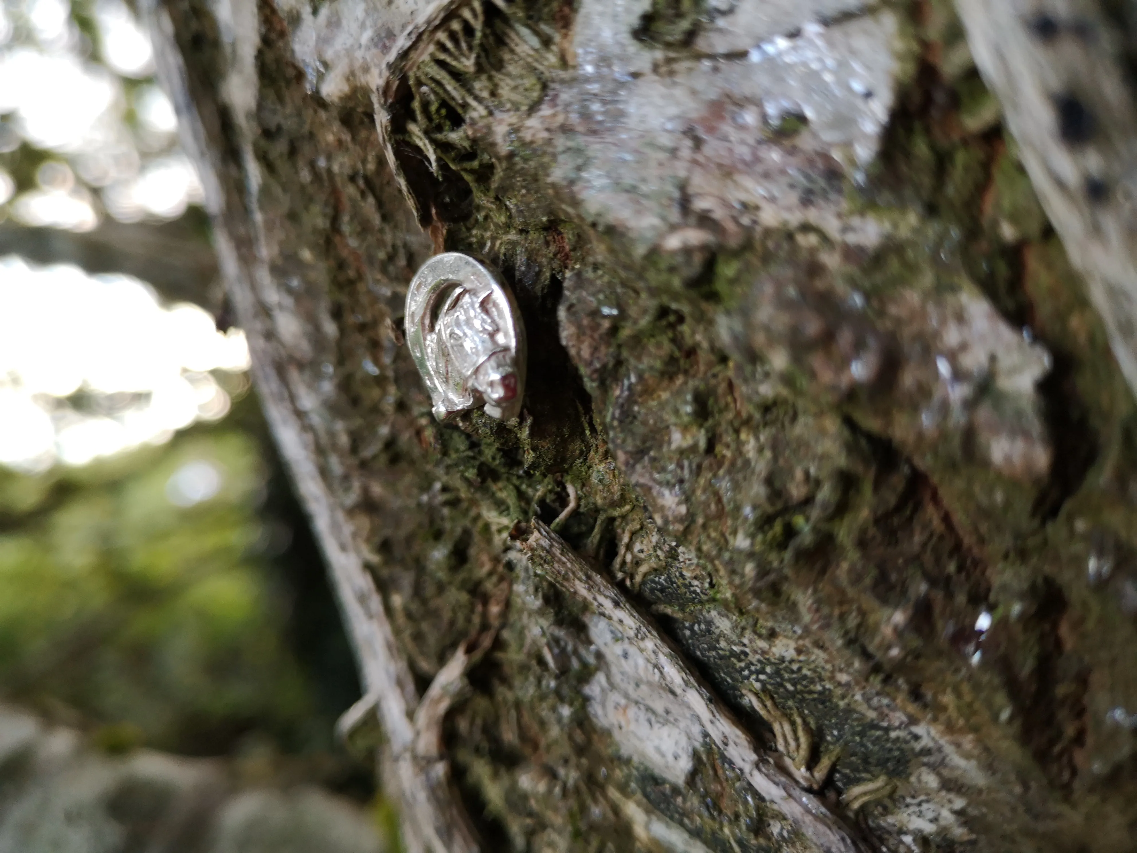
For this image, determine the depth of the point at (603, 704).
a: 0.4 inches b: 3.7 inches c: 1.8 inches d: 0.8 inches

b

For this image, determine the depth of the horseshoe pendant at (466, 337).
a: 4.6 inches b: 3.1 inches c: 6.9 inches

b

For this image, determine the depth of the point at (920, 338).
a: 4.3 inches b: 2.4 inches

b

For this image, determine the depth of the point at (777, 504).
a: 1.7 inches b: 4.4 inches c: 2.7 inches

c

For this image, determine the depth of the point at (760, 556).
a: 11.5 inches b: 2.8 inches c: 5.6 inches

b

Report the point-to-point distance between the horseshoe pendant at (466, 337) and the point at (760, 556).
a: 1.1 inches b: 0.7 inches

a

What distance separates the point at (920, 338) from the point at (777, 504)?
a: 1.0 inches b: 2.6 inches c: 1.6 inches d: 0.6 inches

d

